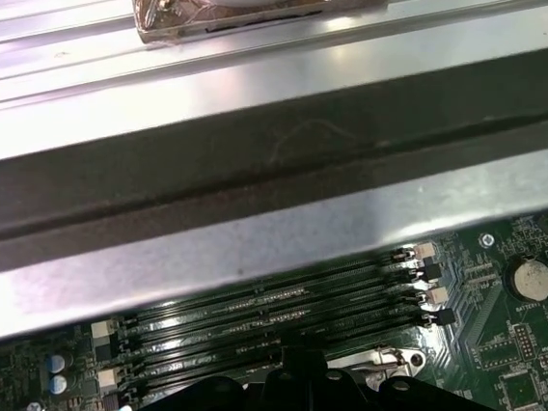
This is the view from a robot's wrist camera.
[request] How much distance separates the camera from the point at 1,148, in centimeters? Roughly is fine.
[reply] I'd say 21 cm.
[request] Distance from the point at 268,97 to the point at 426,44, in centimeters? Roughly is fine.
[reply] My estimate is 11 cm.
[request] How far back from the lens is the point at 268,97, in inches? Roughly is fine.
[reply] The camera is 9 in from the point at 268,97.
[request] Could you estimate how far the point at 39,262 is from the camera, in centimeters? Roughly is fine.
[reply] Approximately 4 cm.
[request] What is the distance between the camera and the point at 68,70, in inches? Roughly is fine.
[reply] Depth: 9 in.
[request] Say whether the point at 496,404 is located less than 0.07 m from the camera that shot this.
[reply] no
